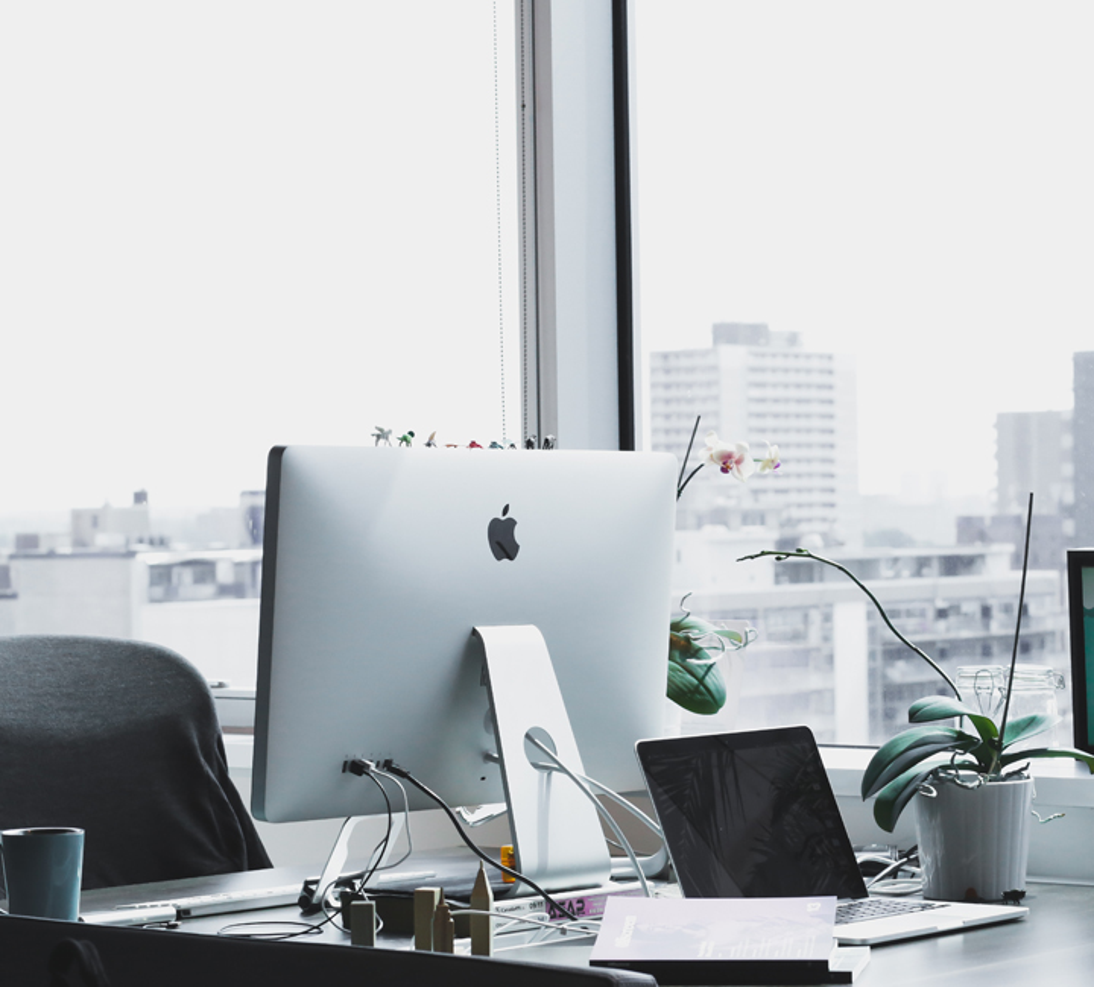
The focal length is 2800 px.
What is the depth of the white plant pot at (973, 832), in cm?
342.3
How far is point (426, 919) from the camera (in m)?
2.880
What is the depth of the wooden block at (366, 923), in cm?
281.2
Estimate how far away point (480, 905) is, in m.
2.889
